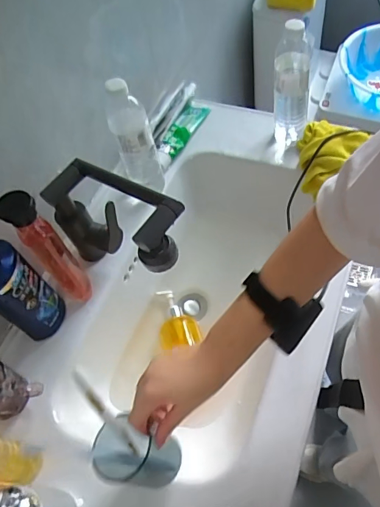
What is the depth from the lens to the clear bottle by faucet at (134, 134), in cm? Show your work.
Edges: (114, 77), (151, 189)
Real span across the line of sight ~ 19.5 cm
Span in pixels = sqrt((151 - 114)**2 + (189 - 77)**2) = 118 px
Focal length ~ 420 px
Distance from the camera = focal length * real span / span in pixels = 420 * 19.5 / 118 = 69.4 cm
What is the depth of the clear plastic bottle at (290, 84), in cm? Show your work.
Edges: (295, 18), (285, 147)
Real span across the line of sight ~ 23.5 cm
Span in pixels = sqrt((295 - 285)**2 + (147 - 18)**2) = 129 px
Distance from the camera = focal length * real span / span in pixels = 420 * 23.5 / 129 = 76.5 cm
